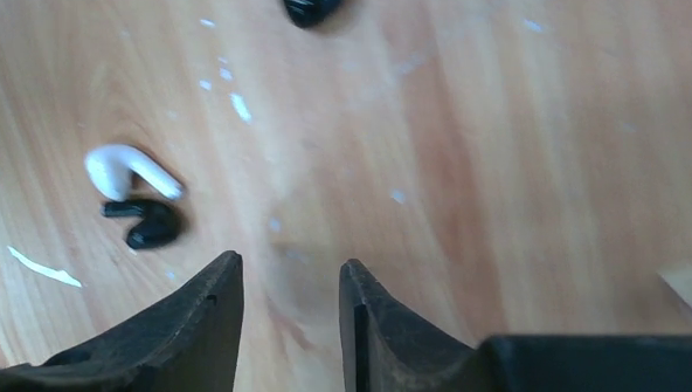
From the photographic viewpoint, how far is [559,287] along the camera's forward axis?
146mm

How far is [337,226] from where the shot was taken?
155 millimetres

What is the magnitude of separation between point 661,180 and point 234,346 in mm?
118

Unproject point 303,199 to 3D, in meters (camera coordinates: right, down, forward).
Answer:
(-0.013, 0.001, 0.155)

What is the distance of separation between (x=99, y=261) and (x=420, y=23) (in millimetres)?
137

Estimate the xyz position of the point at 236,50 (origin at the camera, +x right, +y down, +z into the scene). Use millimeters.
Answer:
(-33, -43, 147)

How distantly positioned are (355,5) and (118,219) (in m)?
0.11

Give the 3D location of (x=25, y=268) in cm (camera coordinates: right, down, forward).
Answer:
(-12.6, 2.8, 18.7)

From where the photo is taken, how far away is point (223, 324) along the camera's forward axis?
114mm

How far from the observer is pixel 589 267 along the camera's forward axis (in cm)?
14.2

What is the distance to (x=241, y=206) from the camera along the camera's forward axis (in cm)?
16.0

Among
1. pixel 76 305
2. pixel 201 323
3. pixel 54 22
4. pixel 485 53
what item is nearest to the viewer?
pixel 201 323

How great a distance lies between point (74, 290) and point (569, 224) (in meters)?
0.17

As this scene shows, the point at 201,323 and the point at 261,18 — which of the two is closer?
the point at 201,323

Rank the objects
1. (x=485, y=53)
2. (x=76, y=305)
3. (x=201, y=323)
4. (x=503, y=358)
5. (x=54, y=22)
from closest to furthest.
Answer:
(x=503, y=358) → (x=201, y=323) → (x=485, y=53) → (x=54, y=22) → (x=76, y=305)

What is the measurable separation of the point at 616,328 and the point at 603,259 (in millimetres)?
21

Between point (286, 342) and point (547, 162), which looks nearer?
point (547, 162)

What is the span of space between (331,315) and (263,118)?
0.07 metres

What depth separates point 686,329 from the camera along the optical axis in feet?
0.46

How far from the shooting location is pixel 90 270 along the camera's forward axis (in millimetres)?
180

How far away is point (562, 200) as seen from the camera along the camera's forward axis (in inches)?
5.48

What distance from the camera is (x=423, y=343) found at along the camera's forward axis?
0.08 metres

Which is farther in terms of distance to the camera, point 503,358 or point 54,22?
point 54,22
